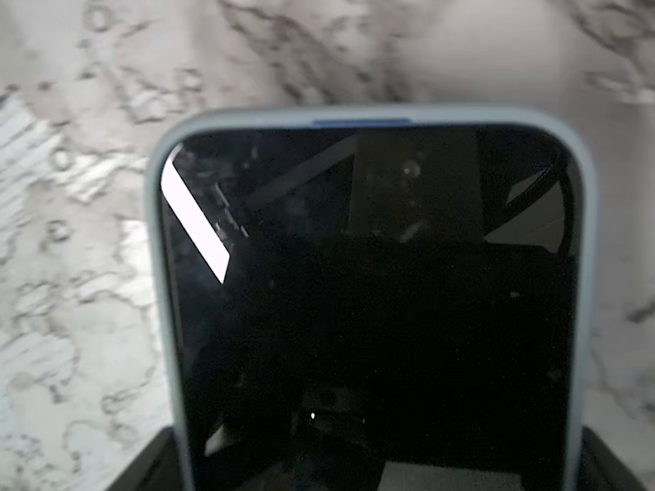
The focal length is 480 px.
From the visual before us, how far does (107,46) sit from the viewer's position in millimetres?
104

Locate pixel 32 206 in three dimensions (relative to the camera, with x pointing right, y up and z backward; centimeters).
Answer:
(-6.7, 0.9, -11.7)

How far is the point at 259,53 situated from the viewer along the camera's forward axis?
0.100 meters

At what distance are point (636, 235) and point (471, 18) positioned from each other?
59mm

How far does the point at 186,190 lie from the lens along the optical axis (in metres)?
0.088

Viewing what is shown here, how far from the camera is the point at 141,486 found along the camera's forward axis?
3.34 inches

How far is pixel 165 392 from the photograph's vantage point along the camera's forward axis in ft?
0.418

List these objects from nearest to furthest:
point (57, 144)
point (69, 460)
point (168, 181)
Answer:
point (168, 181), point (57, 144), point (69, 460)

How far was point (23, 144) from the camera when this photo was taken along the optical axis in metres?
0.113

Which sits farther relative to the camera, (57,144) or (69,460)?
(69,460)

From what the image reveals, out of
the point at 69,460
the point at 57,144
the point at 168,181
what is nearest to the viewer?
the point at 168,181

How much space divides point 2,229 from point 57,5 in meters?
0.050

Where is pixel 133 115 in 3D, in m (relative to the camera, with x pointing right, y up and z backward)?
(-0.042, 0.027, -0.108)

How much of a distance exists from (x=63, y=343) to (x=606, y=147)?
13.4 centimetres

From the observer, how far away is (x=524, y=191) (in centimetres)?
7.9

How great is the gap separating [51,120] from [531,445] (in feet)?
0.387

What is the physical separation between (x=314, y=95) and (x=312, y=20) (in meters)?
0.015

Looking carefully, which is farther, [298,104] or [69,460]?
[69,460]

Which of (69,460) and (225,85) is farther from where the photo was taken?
(69,460)

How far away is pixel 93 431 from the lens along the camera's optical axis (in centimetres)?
13.3

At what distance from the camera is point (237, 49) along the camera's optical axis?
10.0 centimetres

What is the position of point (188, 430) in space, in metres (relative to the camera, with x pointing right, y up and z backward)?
(-0.026, -0.032, -0.100)

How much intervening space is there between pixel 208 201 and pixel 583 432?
8.1cm
